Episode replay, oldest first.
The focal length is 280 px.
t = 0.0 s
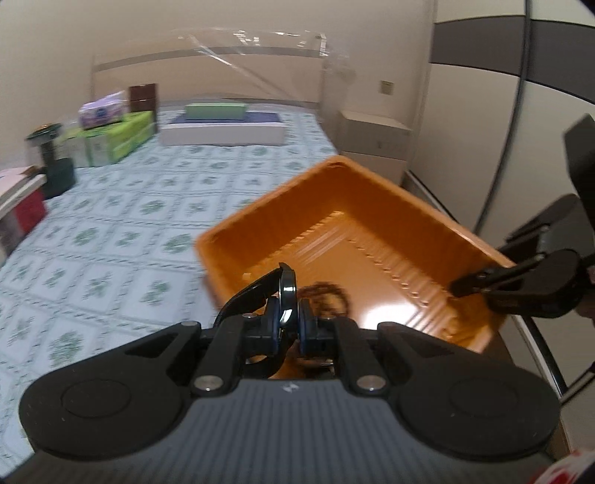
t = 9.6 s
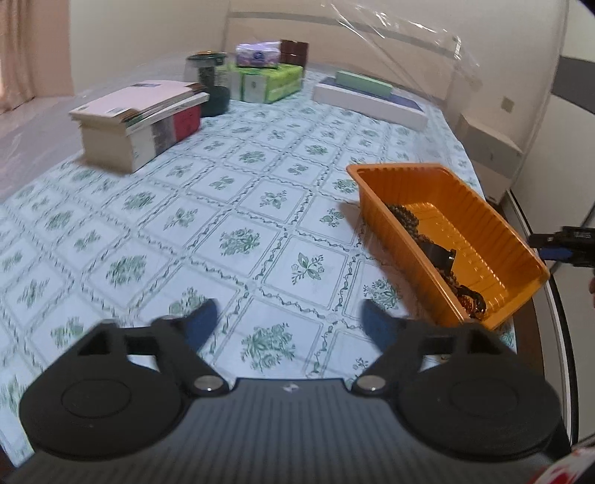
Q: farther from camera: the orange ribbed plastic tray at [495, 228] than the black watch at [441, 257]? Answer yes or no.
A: Yes.
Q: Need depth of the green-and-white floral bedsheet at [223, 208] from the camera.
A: Roughly 35.2 cm.
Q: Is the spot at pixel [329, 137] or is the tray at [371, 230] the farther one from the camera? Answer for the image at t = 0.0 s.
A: The spot at pixel [329, 137] is further.
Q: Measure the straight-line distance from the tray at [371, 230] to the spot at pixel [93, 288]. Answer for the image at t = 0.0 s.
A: roughly 34.3 cm
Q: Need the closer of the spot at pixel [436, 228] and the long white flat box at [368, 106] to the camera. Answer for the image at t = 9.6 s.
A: Should be the spot at pixel [436, 228].
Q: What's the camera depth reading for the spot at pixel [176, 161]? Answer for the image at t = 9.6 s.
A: Maybe 43.6 cm.
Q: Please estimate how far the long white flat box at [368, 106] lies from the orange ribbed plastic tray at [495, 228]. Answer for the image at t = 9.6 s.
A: Straight line: 54.6 cm.
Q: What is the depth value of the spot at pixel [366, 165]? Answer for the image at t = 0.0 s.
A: Roughly 150.1 cm from the viewpoint.
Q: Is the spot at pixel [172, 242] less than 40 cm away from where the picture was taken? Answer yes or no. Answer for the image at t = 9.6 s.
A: Yes.
